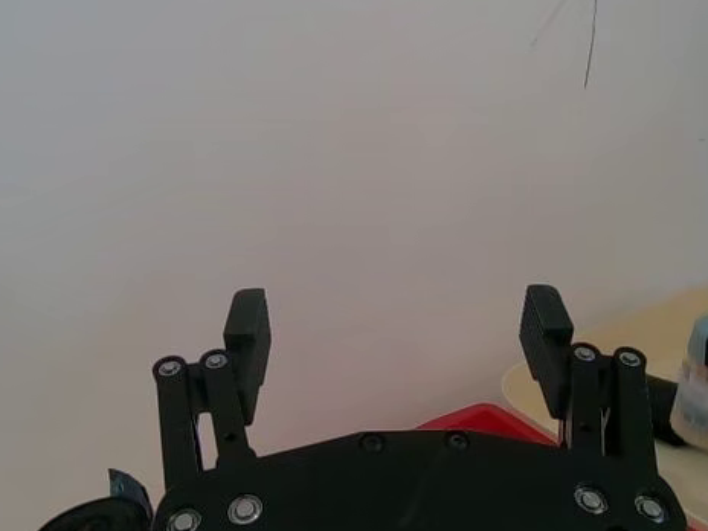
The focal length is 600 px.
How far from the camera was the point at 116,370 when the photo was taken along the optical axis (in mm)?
396

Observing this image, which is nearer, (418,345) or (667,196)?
(418,345)

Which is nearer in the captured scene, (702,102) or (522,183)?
(522,183)

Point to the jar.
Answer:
(707, 403)

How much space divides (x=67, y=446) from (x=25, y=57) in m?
0.235

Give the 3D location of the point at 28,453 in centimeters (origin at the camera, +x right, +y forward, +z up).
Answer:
(-19.8, 38.3, -11.5)

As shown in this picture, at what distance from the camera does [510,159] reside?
0.517 m

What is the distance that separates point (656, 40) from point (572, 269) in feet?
0.792

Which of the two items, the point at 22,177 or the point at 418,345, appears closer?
the point at 22,177

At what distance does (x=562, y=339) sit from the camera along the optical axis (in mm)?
163

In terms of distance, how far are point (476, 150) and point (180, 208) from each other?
0.805ft

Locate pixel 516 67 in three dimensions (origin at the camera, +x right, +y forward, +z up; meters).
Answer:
(0.137, 0.491, 0.166)

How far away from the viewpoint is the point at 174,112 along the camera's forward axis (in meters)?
0.372

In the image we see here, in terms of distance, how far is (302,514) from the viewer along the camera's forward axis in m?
0.108

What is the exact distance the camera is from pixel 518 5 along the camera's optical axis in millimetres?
474

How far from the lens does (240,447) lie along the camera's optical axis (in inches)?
5.55

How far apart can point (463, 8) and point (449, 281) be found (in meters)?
0.223

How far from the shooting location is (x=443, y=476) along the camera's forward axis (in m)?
0.113
